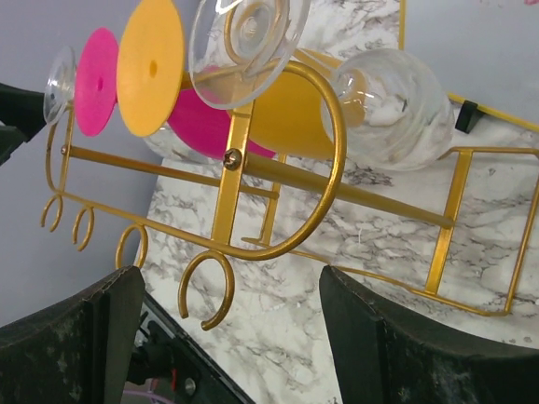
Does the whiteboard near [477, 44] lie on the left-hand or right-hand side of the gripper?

right

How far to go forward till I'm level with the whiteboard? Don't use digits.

twenty-six centimetres

